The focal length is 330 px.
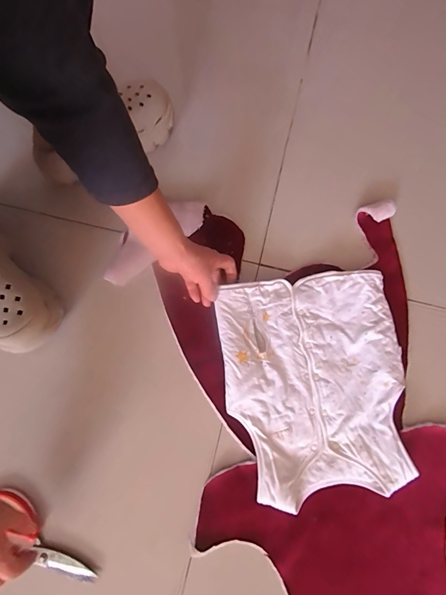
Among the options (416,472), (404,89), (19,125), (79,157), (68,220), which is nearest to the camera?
(79,157)

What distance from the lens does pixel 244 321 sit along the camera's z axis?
1.716 ft

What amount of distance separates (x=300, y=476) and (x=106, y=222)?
1.709 feet

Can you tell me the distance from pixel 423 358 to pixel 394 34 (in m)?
1.189

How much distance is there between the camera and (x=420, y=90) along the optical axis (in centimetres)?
118.4

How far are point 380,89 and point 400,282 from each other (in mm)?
1030

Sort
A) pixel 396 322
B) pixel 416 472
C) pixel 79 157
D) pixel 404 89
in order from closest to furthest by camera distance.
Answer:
pixel 79 157 < pixel 416 472 < pixel 396 322 < pixel 404 89

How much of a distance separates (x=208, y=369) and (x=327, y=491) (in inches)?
9.75

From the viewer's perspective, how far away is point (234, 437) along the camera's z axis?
50.8 cm

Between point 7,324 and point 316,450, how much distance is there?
0.488 metres

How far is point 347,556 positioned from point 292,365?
270mm

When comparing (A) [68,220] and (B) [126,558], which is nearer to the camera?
(B) [126,558]

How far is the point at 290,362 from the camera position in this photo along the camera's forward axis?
0.520 meters

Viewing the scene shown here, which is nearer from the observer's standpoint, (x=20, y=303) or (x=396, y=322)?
(x=20, y=303)

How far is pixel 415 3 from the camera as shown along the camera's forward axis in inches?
41.00

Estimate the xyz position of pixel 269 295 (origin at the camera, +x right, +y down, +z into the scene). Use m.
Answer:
(0.077, -0.003, 0.542)

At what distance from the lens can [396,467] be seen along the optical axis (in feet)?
1.517

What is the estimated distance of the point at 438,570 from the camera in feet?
1.481

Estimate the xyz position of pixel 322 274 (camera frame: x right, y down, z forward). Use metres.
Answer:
(0.165, -0.038, 0.544)

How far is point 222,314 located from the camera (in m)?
0.514

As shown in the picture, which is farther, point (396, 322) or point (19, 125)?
point (19, 125)

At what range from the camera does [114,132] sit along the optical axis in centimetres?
32.3

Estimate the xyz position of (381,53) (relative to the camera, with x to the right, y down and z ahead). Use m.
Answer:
(0.576, -0.884, 1.199)
